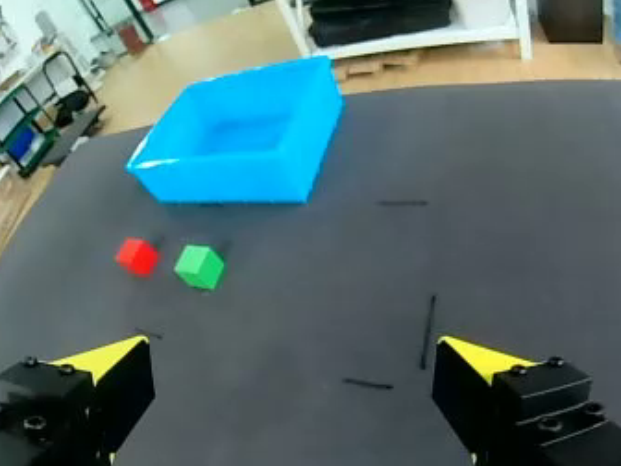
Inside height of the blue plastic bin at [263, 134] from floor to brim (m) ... 0.07 m
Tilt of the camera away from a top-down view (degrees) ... 43 degrees
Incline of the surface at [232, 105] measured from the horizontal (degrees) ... 85 degrees
